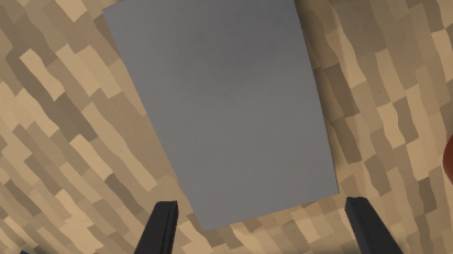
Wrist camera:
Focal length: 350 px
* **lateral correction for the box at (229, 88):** left
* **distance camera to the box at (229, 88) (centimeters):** 17.7
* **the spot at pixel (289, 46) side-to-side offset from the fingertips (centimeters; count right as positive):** 1.7
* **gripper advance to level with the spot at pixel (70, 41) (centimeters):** 9.2
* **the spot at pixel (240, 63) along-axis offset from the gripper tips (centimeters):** 7.1
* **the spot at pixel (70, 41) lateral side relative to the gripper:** left
